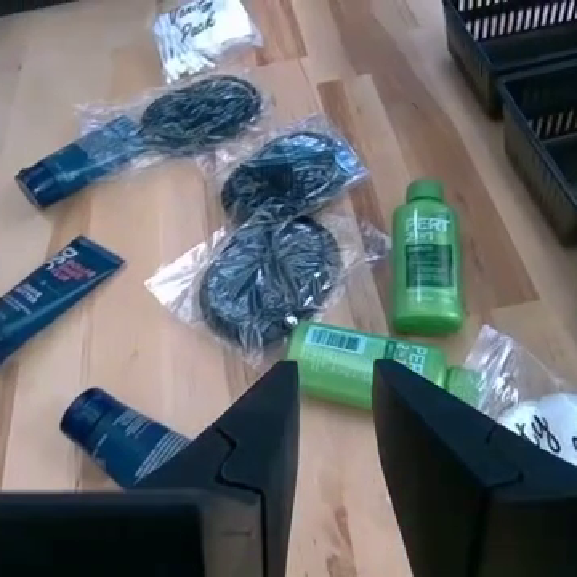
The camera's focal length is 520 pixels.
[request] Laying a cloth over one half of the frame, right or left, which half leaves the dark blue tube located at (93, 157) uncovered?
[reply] right
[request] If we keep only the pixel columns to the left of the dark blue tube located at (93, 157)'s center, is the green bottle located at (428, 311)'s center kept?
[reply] no
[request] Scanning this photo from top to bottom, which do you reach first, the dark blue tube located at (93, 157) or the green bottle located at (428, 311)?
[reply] the dark blue tube
